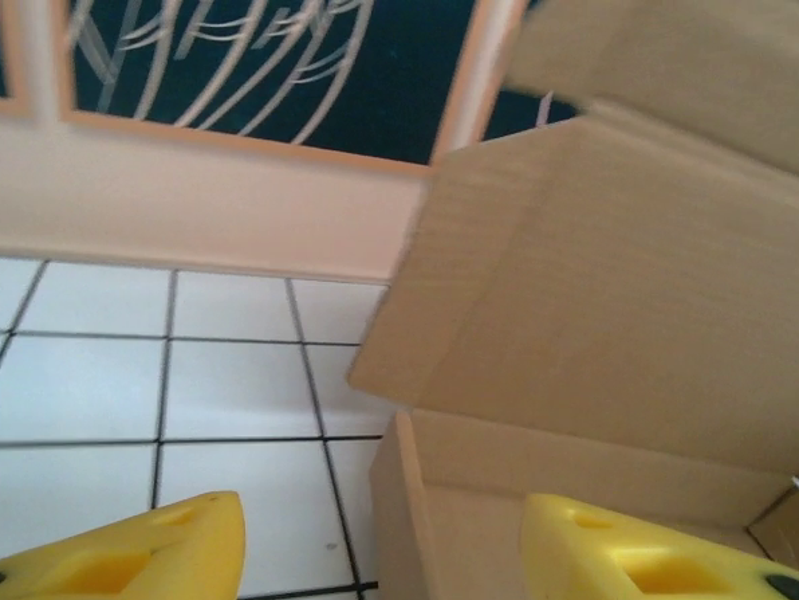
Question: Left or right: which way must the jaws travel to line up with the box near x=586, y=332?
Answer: right

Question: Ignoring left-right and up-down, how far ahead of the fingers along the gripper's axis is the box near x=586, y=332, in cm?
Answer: 15.1

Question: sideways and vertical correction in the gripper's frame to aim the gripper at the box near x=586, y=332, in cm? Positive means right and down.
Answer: 9.7, 4.0

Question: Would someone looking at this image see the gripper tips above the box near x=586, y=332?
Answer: no

